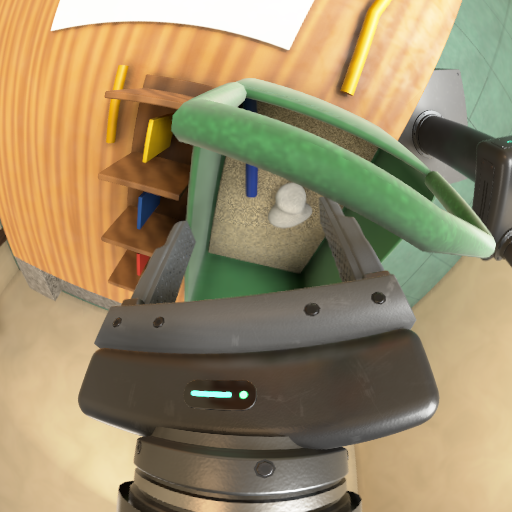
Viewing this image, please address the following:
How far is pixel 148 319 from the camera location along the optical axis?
71 millimetres

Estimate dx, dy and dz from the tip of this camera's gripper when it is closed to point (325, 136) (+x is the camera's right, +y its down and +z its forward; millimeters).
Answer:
(83, -114, 75)

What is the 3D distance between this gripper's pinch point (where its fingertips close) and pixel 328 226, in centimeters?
5.4

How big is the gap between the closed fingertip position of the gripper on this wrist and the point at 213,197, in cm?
17.5

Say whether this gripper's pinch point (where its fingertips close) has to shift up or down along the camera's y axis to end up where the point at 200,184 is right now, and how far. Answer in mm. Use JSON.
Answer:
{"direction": "up", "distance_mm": 36}

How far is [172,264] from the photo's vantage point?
0.405 ft

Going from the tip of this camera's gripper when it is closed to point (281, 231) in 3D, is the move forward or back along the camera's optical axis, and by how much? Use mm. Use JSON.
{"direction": "forward", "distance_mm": 191}

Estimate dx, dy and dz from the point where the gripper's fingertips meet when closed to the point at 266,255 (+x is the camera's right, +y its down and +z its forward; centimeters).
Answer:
(2.0, 2.4, 23.4)

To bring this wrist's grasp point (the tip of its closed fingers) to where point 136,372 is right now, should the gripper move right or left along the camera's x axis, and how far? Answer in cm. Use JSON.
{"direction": "left", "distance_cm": 3.4}

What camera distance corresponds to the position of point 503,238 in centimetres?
25.7

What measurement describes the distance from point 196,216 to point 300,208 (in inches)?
5.51

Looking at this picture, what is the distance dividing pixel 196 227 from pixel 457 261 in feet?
6.974

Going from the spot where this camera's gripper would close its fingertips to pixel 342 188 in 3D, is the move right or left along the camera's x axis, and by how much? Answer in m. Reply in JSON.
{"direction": "right", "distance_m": 0.025}

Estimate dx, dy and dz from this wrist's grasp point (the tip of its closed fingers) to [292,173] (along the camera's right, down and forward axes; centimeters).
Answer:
(1.2, 0.3, -9.5)

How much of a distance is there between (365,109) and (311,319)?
31.5cm

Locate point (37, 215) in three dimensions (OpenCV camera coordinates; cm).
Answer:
(-52.1, -9.7, 34.9)

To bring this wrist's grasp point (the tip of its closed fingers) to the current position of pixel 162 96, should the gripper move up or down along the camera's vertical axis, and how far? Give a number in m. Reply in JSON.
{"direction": "up", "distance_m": 0.134}

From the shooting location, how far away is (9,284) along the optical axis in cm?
142.9

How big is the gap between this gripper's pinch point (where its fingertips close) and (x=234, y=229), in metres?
0.198

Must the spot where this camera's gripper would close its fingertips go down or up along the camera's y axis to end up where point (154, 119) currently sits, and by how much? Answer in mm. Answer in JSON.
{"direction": "up", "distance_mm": 119}
